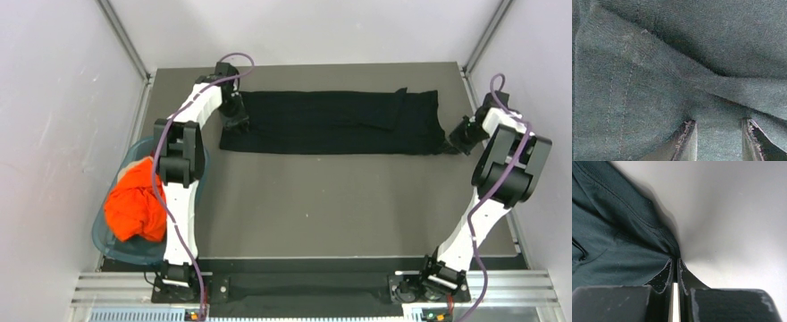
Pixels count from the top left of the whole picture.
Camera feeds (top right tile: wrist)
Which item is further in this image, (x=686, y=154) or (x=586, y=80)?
(x=586, y=80)

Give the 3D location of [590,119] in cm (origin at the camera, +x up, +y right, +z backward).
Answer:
(-1.8, -4.1, -14.4)

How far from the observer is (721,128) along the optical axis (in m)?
0.16

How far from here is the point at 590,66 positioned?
5.10 inches

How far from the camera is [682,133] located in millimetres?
121

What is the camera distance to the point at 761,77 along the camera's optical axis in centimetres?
14.1

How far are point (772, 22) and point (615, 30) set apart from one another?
6.4 cm

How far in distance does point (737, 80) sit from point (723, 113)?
2.3cm

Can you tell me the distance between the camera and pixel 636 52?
0.410ft

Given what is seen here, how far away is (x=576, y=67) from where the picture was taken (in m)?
0.13

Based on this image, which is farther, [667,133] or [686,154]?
[667,133]

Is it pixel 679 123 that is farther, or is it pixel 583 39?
pixel 679 123

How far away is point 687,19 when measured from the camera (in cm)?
12.3

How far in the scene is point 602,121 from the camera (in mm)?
144

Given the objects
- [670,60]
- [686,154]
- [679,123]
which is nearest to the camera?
[686,154]

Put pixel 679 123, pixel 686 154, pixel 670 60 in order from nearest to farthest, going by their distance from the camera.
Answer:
pixel 686 154, pixel 670 60, pixel 679 123

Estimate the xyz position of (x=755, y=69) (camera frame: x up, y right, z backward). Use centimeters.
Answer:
(0.5, 3.6, -13.7)

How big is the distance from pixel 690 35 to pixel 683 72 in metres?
0.02

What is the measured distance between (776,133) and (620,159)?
0.08 meters

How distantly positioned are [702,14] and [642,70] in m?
0.04

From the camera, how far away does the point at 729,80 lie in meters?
0.14

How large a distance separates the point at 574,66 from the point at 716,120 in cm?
7.2

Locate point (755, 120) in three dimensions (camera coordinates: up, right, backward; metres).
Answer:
(-0.022, 0.041, -0.155)
